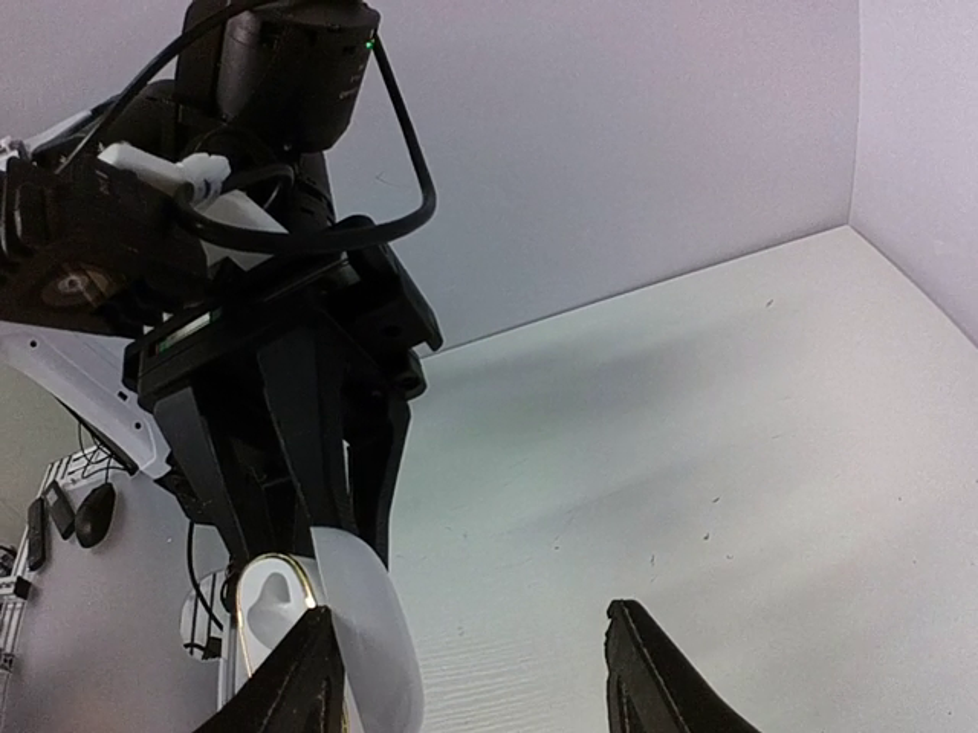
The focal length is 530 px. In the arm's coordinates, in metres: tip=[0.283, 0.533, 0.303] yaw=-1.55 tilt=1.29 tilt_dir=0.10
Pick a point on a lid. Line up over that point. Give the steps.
Lid: pixel (373, 636)
Spot straight below the gripper: below the image
Gap right in the image ≈ -0.019 m
Gap up in the image ≈ -0.001 m
Image right, in the arm's axes = (cos(yaw), sin(yaw)) = (cos(-1.55), sin(-1.55)) = (0.021, -1.000)
Image up, in the arm's axes = (-sin(yaw), cos(yaw)) = (1.000, 0.021)
Move = gap right · image right + gap up · image up = -0.019 · (0.021, -1.000) + (-0.001) · (1.000, 0.021) = (-0.001, 0.019) m
Goal = tip + move = (0.283, 0.533) + (-0.001, 0.019) = (0.282, 0.552) m
Distance to move = √((-0.001)² + 0.019²) = 0.019 m
Lined up to begin with (within 0.02 m)? 0.019 < 0.02, so yes
